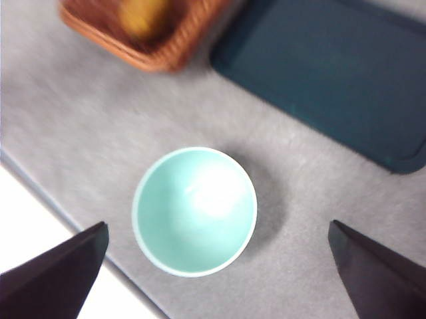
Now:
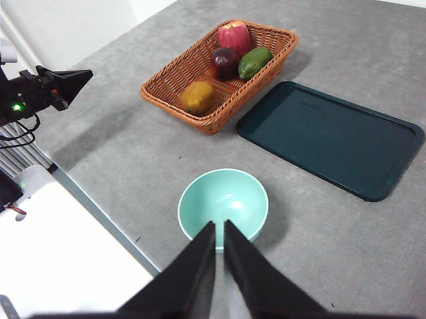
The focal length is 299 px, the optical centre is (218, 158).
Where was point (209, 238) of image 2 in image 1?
on the gripper
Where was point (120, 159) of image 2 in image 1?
[58, 119]
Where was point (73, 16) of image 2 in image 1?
out of view
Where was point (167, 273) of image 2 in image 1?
on the gripper
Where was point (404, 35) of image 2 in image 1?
out of view
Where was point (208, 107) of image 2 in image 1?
[165, 27]
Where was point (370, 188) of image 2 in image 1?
[401, 154]
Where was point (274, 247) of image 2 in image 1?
[268, 245]
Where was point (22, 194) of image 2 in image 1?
out of view
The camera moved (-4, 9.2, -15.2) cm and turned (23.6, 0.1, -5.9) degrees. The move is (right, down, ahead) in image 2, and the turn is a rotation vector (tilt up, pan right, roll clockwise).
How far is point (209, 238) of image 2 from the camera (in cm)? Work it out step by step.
In image 1: it moves with the camera, so can't triangulate
Depth ≈ 10.4 cm
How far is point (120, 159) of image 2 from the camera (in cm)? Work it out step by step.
In image 1: (58, 119)
Lens distortion: small
Without the rotation = (58, 119) rotated by (-23.6, -0.1, 5.9) degrees = (52, 227)
Shift in x = 52 - 120 = -68 px
Pixels from centre = 52 - 218 = -166 px
Depth = (focal length × move right - pixels from centre × move ahead) / shift = (299 × (-4) - (-166) × (-15.2)) / (-68) = (-1196 - 2523.2) / (-68) = -3719.2 / (-68) = 54.7 cm
